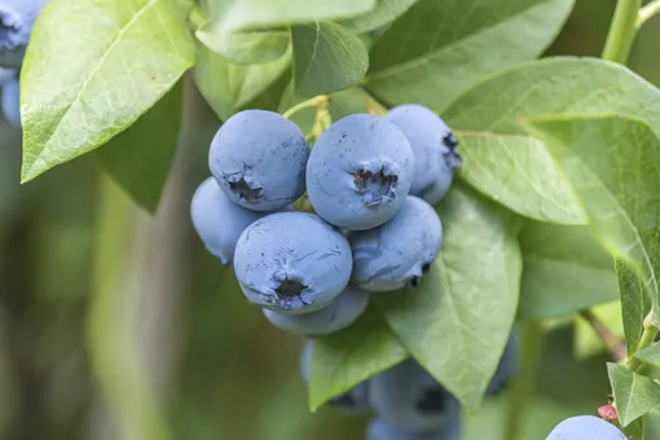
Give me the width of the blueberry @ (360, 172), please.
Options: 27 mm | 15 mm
15 mm

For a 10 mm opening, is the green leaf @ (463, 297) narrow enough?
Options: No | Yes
No

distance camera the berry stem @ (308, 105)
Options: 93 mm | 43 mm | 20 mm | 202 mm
202 mm

